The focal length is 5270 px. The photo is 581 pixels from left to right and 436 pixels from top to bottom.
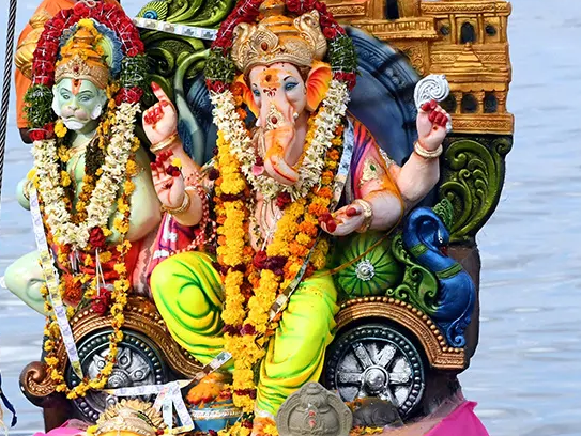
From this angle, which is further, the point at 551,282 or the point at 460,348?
the point at 551,282

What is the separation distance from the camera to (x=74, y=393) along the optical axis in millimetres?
17923

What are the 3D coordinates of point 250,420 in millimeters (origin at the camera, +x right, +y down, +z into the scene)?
(-132, 676, 17547)

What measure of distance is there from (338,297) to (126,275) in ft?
2.56

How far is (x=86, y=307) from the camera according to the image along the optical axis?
1807cm

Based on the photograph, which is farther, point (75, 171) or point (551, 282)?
point (551, 282)

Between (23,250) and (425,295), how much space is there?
19548 mm

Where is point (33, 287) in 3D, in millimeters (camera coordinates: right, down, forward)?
(-894, 244, 18370)

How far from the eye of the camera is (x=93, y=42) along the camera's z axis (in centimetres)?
1784

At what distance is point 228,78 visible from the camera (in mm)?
17597

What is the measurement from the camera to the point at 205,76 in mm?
17677

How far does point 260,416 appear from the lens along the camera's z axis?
1733 cm

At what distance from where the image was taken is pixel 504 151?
17.7 meters

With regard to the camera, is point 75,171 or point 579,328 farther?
point 579,328

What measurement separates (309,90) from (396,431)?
3.85ft

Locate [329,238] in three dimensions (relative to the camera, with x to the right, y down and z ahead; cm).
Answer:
(13, 7, 1769)

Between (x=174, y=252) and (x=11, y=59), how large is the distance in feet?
5.75

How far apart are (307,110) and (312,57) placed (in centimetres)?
18

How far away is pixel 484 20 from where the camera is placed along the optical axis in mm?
17704

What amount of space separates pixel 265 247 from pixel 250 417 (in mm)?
571

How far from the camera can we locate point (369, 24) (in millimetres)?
17854
